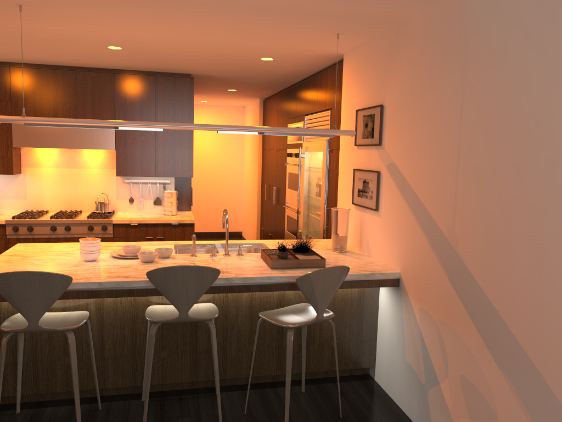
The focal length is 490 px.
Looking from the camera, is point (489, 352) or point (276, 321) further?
point (276, 321)

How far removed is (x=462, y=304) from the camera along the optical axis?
2616 mm

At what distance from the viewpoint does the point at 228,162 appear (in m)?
9.75

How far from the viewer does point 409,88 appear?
3188mm

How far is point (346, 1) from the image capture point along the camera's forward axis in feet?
9.39

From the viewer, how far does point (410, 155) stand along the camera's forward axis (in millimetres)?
3172

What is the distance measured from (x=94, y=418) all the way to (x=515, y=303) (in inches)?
101

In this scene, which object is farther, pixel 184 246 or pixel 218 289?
pixel 184 246

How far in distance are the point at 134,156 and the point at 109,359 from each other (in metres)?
2.98

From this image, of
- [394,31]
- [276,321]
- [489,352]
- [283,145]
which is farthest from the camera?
[283,145]

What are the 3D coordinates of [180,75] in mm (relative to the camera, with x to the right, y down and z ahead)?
(-1183, -1589, 5717)

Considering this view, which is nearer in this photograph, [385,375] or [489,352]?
[489,352]

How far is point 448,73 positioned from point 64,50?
11.7 ft

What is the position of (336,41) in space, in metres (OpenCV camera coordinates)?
(0.44, -1.35, 3.88)

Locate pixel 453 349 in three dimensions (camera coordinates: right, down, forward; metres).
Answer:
(0.96, 0.77, 2.71)

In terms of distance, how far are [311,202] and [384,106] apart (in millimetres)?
2066

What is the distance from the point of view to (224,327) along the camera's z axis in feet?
11.1

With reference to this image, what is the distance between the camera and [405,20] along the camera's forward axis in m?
3.22

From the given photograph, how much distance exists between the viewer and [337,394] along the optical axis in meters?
3.47

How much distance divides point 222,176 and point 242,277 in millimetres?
6856

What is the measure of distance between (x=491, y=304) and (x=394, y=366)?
3.98ft

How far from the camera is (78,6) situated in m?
3.13

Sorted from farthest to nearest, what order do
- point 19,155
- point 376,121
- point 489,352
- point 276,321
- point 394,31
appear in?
point 19,155 > point 376,121 > point 394,31 > point 276,321 > point 489,352
